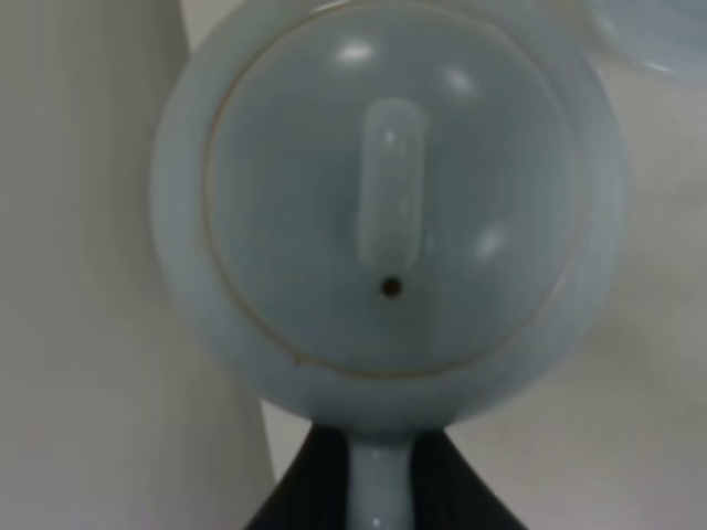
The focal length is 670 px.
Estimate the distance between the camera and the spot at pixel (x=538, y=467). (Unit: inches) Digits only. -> 9.2
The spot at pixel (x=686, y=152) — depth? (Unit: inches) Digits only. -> 7.3
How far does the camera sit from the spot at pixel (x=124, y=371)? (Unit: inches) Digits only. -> 11.7
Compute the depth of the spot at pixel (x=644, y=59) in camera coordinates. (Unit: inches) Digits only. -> 7.3
